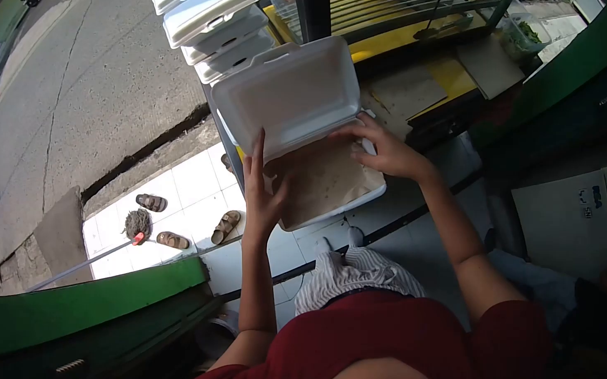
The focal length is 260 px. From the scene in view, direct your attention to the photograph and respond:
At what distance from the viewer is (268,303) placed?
15.70 inches

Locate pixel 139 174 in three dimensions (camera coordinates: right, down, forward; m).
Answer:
(-1.234, -0.106, 1.638)

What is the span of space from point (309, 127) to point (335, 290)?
0.32 meters

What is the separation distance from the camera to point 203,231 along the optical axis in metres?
1.50

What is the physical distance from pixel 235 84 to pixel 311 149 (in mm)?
158

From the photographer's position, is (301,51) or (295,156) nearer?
(301,51)

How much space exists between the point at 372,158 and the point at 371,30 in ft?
1.02

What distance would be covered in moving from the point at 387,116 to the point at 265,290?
0.46 metres

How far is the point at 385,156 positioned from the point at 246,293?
30.5cm

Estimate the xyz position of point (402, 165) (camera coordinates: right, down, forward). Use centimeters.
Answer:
(14.1, -3.3, 34.0)

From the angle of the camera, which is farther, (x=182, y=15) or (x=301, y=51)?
(x=182, y=15)

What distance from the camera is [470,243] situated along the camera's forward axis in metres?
0.36

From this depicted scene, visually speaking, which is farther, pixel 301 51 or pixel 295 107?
pixel 295 107

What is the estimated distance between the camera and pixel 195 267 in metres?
1.34

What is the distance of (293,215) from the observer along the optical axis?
1.318ft

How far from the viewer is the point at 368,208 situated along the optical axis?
1.42 meters

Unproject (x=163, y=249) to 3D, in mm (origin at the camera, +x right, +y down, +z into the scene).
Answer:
(-931, 420, 1497)

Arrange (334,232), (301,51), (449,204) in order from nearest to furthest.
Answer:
(301,51), (449,204), (334,232)

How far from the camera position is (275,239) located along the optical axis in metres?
1.44

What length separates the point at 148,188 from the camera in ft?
5.19

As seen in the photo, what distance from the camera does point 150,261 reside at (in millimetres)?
1511

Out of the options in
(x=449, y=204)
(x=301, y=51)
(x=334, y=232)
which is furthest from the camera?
(x=334, y=232)

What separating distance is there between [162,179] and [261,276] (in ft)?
5.02
